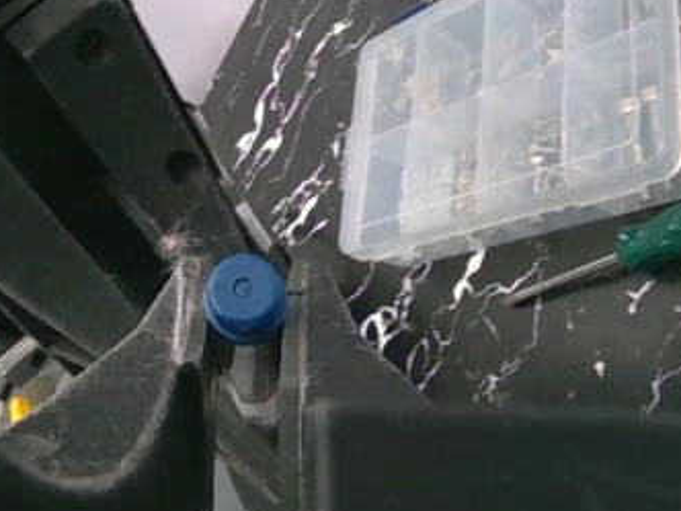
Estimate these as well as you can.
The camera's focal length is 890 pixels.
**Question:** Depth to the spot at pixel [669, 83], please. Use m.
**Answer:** Close to 0.349 m.

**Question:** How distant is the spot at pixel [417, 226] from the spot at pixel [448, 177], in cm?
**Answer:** roughly 2.9 cm

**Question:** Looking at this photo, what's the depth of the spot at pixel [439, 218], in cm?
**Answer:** Estimated at 42.9 cm.

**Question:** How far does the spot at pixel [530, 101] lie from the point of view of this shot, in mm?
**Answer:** The depth is 401 mm.

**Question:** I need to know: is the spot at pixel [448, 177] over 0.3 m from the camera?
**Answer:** yes

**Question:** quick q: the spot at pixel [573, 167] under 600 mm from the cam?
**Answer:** yes

